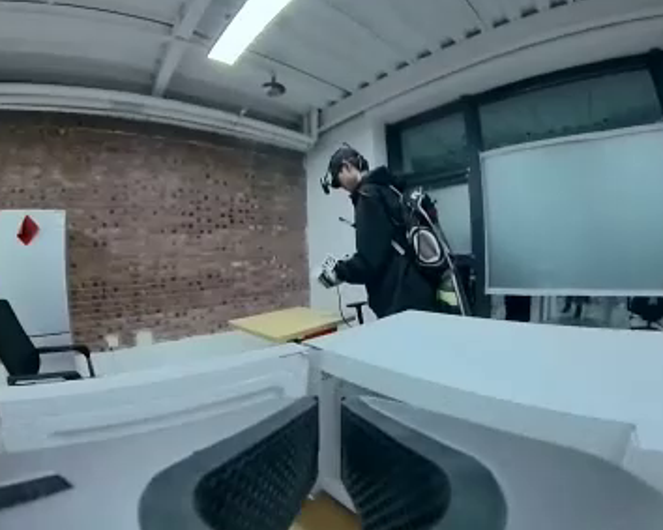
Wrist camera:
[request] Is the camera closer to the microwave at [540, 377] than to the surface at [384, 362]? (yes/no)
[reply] Yes
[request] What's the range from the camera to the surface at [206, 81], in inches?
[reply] 95.0in
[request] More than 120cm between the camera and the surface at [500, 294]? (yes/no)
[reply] Yes
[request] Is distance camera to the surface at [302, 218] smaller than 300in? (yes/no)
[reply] Yes
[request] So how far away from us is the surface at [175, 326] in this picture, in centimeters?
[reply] 264.0cm
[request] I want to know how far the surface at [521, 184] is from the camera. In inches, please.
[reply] 85.8in
